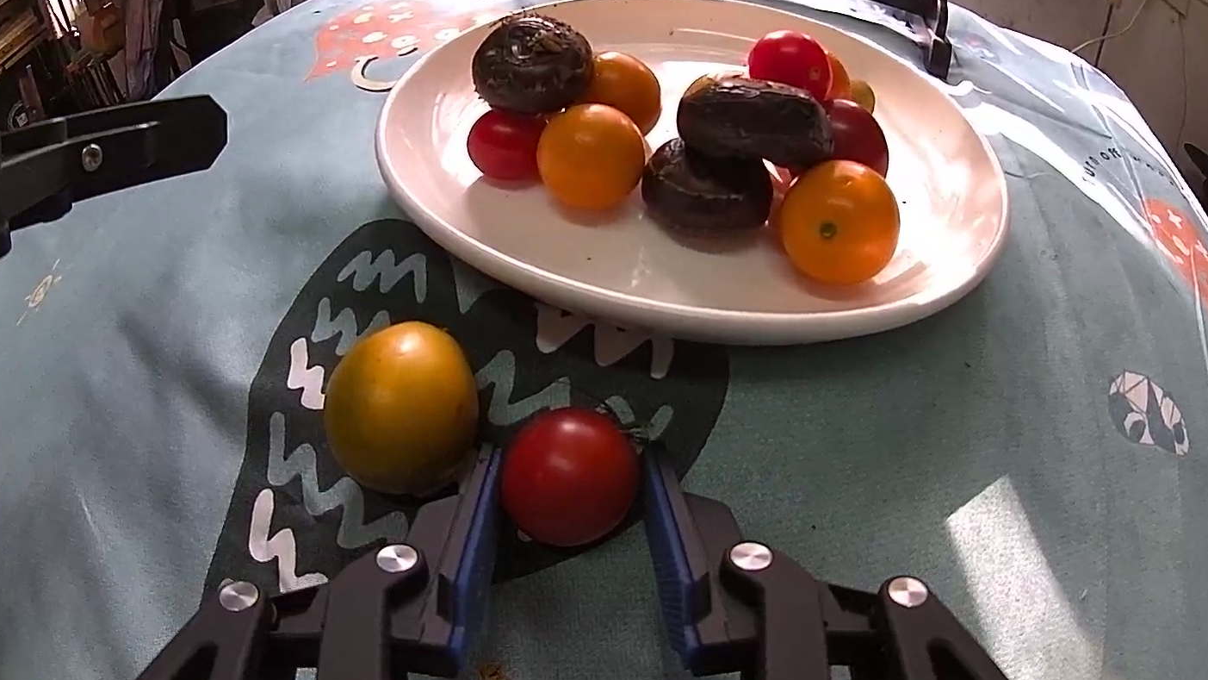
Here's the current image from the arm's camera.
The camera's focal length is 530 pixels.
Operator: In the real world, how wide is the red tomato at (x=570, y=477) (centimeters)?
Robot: The red tomato at (x=570, y=477) measures 3.0 centimeters across.
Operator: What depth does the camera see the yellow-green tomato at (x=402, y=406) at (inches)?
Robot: From the viewpoint of this photo, the yellow-green tomato at (x=402, y=406) is 4.3 inches away.
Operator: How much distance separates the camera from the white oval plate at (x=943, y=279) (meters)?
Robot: The z-distance from the camera to the white oval plate at (x=943, y=279) is 0.121 meters.
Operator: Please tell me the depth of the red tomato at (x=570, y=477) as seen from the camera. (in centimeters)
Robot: Seen from the camera, the red tomato at (x=570, y=477) lies at a depth of 10.5 centimeters.
